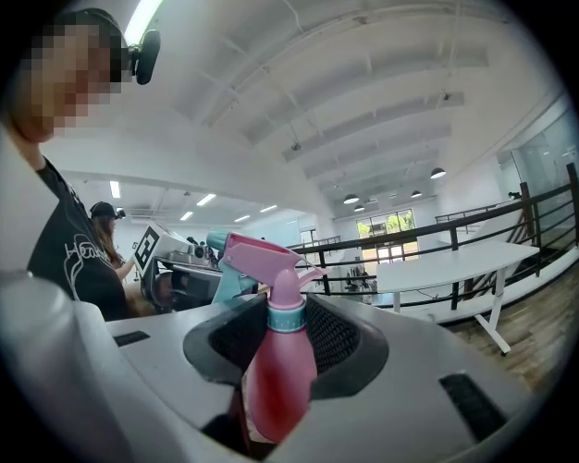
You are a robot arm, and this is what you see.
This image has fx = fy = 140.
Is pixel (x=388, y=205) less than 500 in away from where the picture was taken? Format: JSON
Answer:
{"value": true}
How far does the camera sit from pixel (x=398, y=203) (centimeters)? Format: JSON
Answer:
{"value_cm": 642.6}
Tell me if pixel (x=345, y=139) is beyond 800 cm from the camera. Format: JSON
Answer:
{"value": false}
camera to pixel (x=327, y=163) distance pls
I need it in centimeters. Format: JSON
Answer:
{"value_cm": 493.1}
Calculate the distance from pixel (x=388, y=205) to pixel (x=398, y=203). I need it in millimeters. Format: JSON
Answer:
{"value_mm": 818}
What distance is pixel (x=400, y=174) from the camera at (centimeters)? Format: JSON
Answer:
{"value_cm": 527.7}
